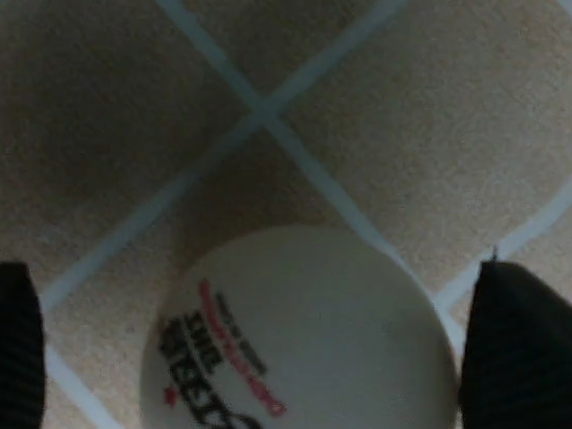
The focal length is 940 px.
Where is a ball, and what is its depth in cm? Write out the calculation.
Location: (298, 358)
Edge pixels: (147, 343), (449, 343)
Size in pixels = 449 - 147 = 302 px
Real size: about 3.6 cm
Depth = focal length * real size / size in pixels = 940 * 3.6 / 302 = 11.2 cm
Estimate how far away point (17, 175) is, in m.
0.140
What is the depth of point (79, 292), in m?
0.141
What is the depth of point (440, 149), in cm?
14.7
